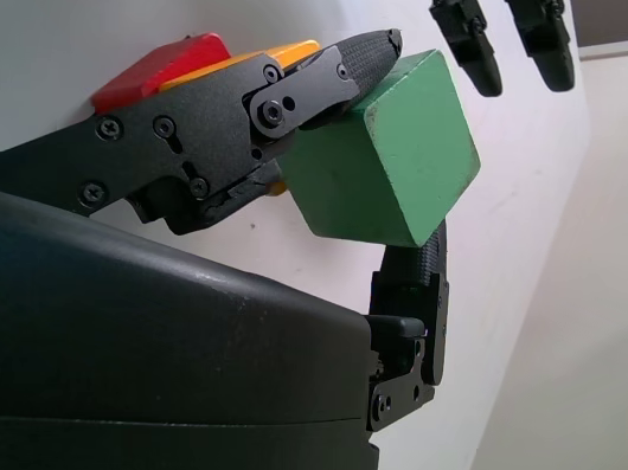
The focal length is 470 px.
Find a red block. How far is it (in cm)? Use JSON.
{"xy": [173, 59], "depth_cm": 18.9}
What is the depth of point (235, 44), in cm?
26.8
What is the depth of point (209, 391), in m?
0.06
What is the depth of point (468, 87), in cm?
49.1
